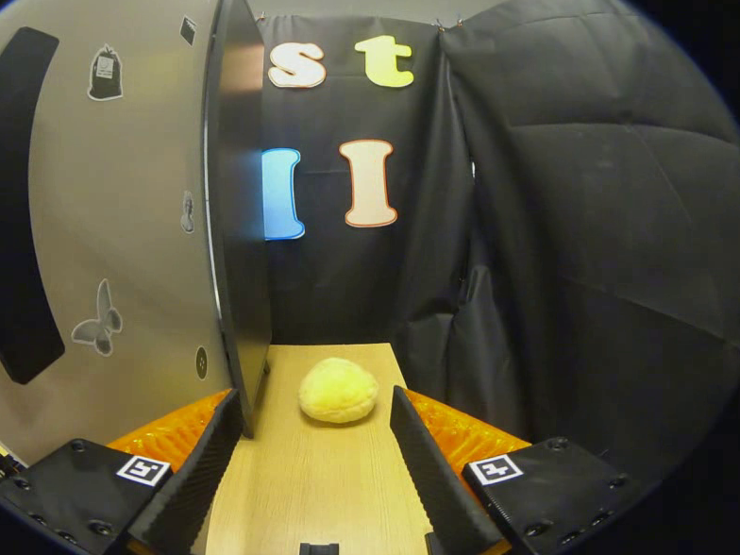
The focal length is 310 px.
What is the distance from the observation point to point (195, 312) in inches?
11.40

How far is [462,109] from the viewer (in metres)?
0.758

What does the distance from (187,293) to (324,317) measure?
0.667 metres

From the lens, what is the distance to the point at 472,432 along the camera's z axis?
0.333ft

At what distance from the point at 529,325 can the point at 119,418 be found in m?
0.750

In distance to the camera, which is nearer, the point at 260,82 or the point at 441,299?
the point at 260,82

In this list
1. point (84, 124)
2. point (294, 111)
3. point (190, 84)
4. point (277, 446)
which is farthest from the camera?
point (294, 111)

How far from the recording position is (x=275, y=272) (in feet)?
2.802

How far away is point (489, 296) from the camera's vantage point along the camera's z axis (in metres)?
0.819

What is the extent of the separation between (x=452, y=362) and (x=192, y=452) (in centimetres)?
89.0

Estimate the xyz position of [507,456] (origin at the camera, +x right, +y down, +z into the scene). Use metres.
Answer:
(0.049, 0.066, 0.075)

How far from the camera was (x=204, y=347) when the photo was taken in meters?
0.305

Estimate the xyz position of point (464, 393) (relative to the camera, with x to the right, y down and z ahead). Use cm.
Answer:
(29.3, 38.3, 80.7)

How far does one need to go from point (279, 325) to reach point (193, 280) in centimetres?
64.2

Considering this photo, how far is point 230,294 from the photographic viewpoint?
36.3cm

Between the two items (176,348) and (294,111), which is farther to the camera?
(294,111)

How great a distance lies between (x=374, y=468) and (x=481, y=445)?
436 mm

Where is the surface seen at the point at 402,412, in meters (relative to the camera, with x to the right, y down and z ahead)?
(0.018, 0.073, 0.131)

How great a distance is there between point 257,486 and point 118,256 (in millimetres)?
436

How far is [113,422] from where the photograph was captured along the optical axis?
120mm

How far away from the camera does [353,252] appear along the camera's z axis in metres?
0.892

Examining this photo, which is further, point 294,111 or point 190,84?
point 294,111

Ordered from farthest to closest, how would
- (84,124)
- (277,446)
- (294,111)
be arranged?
(294,111)
(277,446)
(84,124)
